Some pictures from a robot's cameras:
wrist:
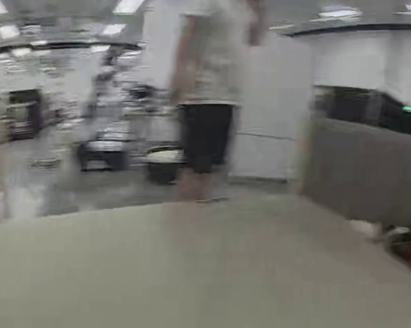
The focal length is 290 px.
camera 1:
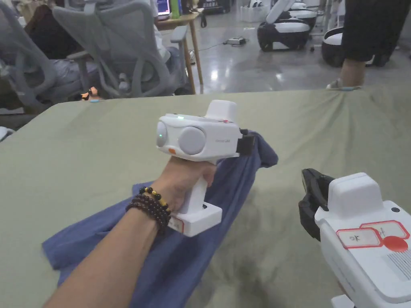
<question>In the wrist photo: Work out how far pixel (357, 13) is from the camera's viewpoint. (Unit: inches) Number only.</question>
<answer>258.6</answer>
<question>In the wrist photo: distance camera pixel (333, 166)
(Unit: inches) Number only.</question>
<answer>41.2</answer>
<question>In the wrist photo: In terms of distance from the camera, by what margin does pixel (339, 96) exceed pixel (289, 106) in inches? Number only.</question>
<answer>35.2</answer>
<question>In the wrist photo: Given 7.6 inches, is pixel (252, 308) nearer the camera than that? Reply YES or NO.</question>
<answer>NO</answer>
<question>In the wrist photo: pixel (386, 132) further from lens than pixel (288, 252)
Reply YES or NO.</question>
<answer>YES</answer>
